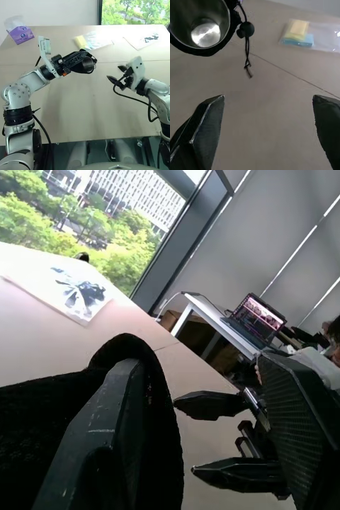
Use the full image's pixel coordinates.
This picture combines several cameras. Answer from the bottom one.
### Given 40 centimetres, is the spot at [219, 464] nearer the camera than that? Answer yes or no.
yes

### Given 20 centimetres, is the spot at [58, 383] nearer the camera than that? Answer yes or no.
yes

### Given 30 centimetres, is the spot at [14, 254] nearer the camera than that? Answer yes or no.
no

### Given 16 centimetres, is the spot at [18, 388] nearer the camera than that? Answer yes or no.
yes

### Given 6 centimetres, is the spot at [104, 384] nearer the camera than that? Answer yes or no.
no

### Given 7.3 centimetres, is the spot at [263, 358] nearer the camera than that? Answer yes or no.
no

